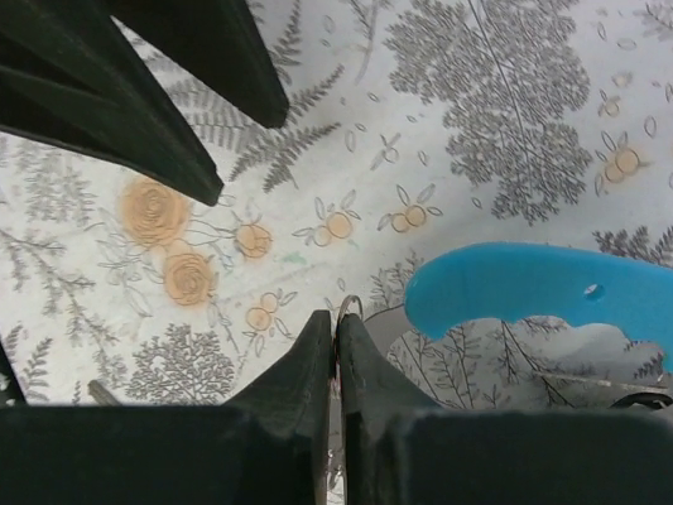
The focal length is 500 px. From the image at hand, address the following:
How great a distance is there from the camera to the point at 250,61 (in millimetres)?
149

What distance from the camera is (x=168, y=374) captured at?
0.823 ft

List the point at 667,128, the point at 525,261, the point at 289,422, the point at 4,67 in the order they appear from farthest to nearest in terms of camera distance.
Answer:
the point at 667,128 > the point at 525,261 > the point at 4,67 > the point at 289,422

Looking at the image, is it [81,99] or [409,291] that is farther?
[409,291]

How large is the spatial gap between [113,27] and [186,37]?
4.3 cm

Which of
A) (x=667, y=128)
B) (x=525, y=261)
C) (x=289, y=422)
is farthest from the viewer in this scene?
(x=667, y=128)

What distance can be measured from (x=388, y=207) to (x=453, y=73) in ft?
0.228

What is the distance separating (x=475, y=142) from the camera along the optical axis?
229 millimetres

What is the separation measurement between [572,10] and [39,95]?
218 millimetres

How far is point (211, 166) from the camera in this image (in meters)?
0.138

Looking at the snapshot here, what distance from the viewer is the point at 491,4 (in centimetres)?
23.0

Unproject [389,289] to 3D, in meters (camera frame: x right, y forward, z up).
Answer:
(0.025, 0.233, -0.018)

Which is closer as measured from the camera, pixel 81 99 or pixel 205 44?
pixel 81 99

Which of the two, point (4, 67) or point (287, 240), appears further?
point (287, 240)

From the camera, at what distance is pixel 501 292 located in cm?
15.1

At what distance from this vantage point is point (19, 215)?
0.271 metres

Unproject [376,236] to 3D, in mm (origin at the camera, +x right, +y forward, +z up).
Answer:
(19, 235, 7)

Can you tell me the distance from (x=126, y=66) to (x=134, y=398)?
190 mm

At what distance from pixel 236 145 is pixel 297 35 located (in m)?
0.062

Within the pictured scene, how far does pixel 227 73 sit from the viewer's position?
0.158 metres

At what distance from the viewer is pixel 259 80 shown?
153 mm

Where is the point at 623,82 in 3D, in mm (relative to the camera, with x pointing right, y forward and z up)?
(127, 219, 76)

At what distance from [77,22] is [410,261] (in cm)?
16.3
